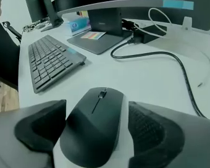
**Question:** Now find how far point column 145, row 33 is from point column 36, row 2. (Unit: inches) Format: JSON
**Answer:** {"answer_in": 33.3}

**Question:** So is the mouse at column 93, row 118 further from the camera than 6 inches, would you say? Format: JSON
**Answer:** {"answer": false}

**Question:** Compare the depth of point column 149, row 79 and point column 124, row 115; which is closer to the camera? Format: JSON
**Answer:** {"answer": "point column 124, row 115"}

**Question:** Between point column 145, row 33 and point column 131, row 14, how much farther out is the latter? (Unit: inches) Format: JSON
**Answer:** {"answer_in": 8.2}

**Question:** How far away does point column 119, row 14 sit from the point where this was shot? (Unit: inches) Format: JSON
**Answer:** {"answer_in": 9.5}

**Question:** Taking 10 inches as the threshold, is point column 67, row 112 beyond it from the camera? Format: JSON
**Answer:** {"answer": false}

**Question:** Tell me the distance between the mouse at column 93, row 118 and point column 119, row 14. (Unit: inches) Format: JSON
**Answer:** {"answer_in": 11.7}

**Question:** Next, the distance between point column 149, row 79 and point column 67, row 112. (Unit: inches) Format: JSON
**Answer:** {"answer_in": 6.0}

